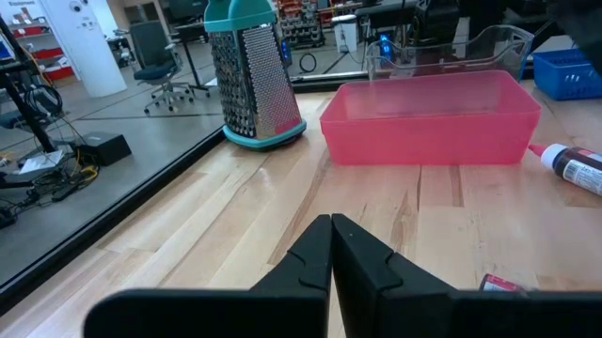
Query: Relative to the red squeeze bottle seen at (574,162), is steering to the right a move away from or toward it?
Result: Toward.
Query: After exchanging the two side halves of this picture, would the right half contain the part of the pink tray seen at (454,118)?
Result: No.
